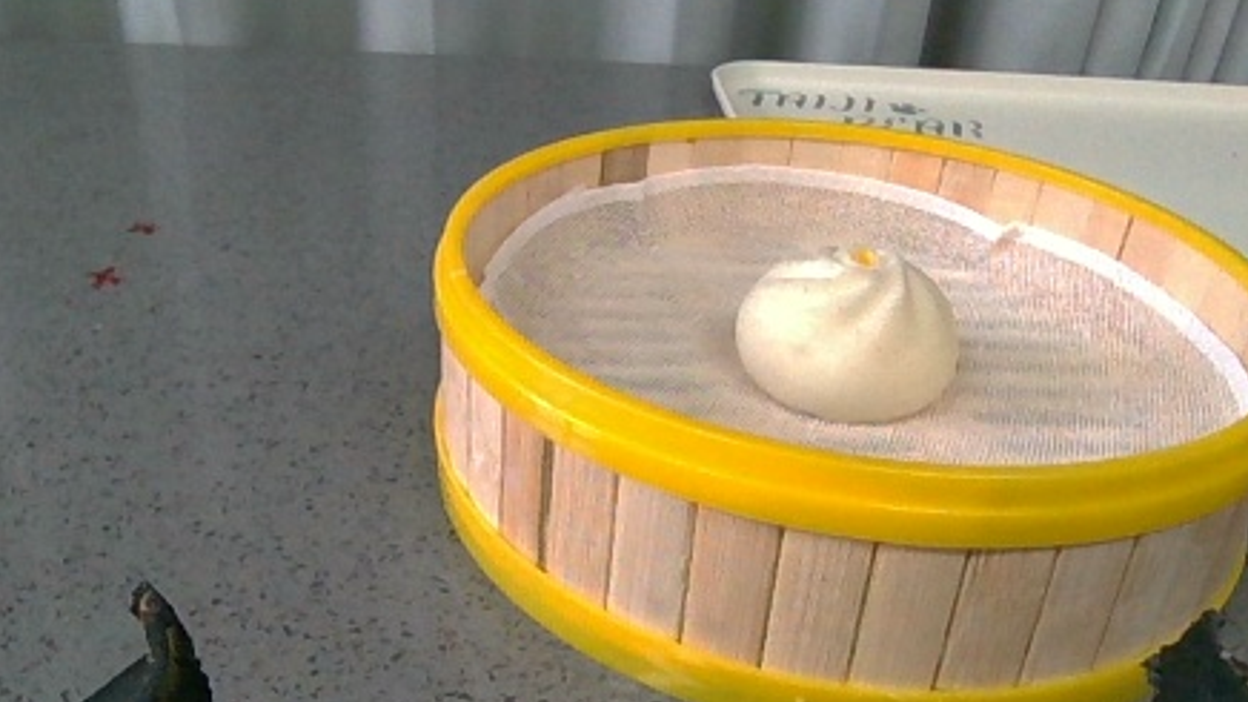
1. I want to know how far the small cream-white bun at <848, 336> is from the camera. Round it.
28 centimetres
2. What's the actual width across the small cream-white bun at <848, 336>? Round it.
6 centimetres
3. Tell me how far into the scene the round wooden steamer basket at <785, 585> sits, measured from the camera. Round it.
22 centimetres
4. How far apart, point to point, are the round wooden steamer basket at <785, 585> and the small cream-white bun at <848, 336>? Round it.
8 centimetres
